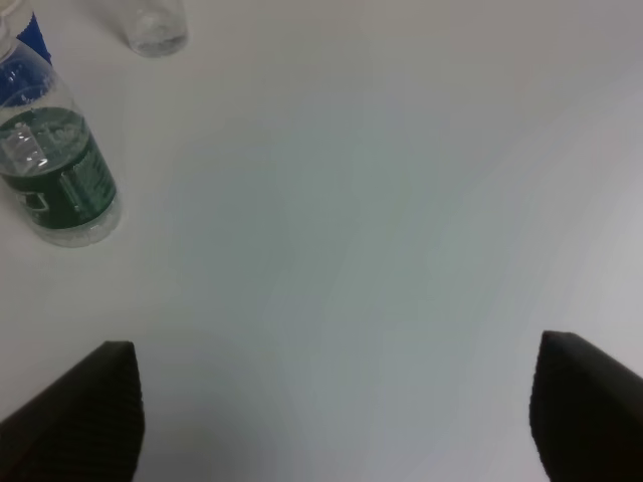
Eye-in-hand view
* **lens-to-spot at pixel (x=252, y=31) distance:** 55.1 centimeters
* **pixel of the bottle:** (x=59, y=181)
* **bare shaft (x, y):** No bare shaft in this image
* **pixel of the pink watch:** Pink watch not visible
